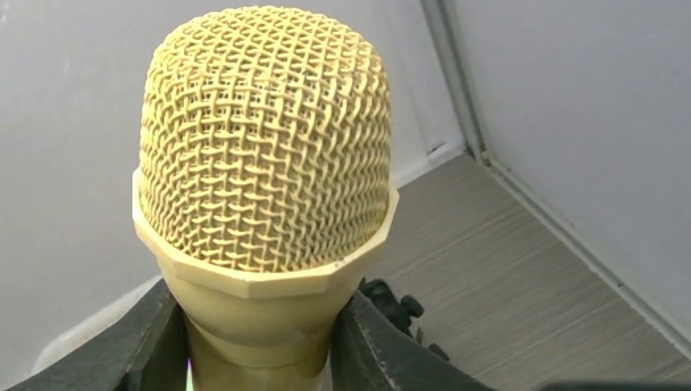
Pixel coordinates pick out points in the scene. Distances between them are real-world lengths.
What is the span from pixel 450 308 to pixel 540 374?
0.125 meters

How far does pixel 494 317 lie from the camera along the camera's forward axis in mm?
640

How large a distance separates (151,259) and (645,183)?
0.627 meters

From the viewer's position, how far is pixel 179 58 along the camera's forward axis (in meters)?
0.083

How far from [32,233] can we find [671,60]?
732 mm

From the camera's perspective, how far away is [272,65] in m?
0.082

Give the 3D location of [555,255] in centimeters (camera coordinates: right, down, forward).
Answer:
(23.2, 6.8, 67.2)

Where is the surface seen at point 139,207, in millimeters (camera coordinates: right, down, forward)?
(-36, 2, 96)

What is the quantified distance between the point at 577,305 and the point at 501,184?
0.214 metres

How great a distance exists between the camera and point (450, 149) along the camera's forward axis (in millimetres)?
885

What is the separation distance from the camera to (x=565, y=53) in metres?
0.554

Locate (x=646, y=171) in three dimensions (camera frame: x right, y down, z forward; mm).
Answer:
(256, -19, 528)

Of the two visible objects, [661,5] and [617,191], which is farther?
[617,191]

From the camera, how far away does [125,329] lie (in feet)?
0.334

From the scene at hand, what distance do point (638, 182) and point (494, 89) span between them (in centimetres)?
24.3

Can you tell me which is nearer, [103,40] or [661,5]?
[661,5]

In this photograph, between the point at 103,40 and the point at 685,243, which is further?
the point at 103,40

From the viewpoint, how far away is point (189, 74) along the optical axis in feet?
0.265

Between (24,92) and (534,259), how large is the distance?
0.624 m

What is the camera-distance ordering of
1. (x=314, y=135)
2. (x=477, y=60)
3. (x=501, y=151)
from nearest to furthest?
(x=314, y=135) < (x=477, y=60) < (x=501, y=151)

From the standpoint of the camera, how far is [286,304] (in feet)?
0.308

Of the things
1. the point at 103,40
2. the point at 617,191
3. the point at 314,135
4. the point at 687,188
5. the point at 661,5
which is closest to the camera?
the point at 314,135

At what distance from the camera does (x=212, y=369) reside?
11.6 cm
